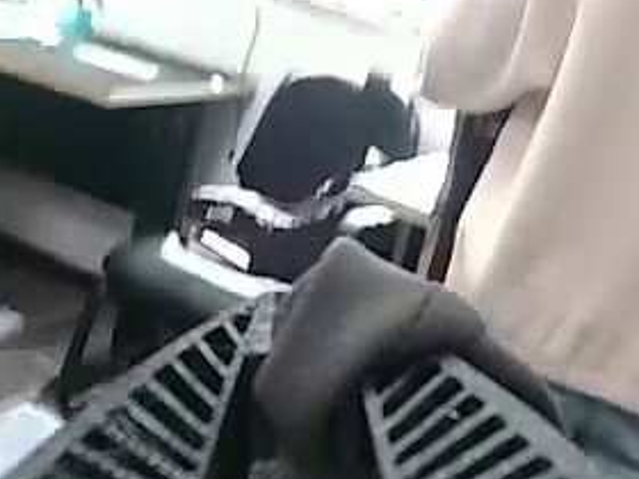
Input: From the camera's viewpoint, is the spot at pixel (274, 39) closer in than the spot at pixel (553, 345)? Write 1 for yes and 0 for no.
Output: 0
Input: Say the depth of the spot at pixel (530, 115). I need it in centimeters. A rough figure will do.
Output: 114
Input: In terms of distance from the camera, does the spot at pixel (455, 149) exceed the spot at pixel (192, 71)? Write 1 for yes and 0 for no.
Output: 0
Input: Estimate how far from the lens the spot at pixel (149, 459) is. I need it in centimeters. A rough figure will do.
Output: 10
